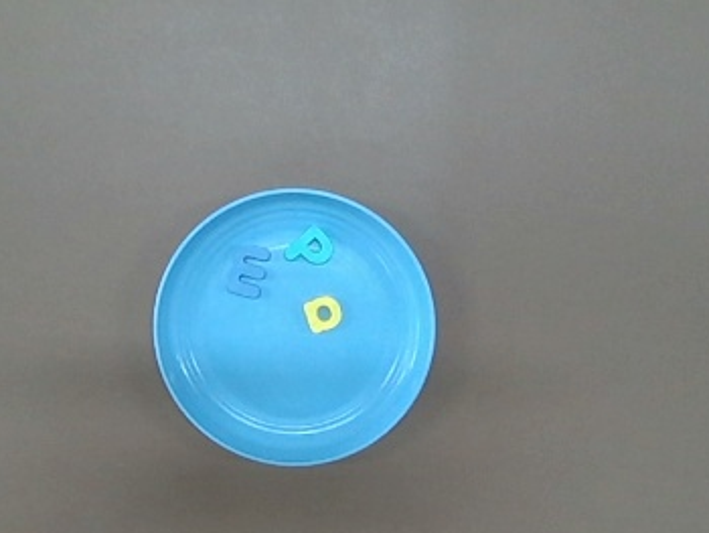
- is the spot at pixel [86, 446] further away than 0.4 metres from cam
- Yes.
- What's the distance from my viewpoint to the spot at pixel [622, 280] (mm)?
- 585 millimetres.
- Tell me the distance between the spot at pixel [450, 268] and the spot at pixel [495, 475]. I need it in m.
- 0.161 metres.
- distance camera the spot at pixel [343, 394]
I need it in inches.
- 22.3 inches.
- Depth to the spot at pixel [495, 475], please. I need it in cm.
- 59.2 centimetres.
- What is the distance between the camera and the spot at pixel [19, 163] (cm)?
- 54.2 centimetres.
